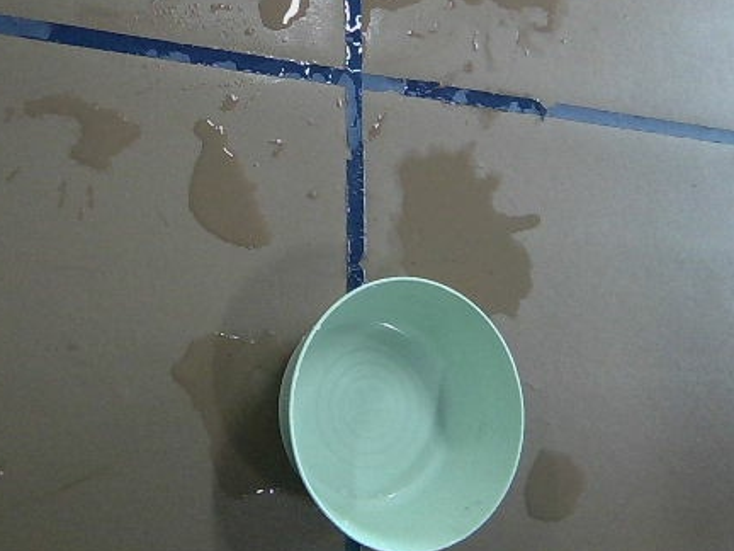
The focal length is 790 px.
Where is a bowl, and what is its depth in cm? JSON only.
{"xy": [401, 412], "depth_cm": 39.7}
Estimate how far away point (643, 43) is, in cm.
52.7
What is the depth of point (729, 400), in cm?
48.2
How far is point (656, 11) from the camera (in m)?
0.540
